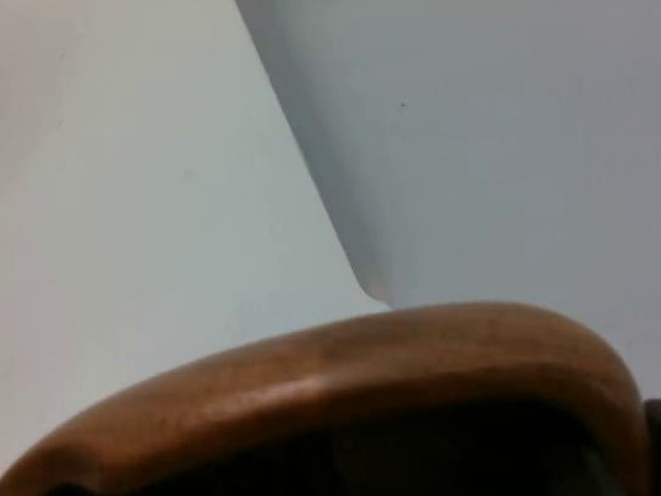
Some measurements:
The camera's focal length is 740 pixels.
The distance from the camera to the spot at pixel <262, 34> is 0.555 meters.
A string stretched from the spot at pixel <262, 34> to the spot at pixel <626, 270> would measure 0.308 meters.
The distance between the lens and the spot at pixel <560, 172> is 0.503 meters.
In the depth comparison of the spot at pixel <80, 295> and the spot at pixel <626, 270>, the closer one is the spot at pixel <80, 295>.
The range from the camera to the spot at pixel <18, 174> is 0.379 meters.
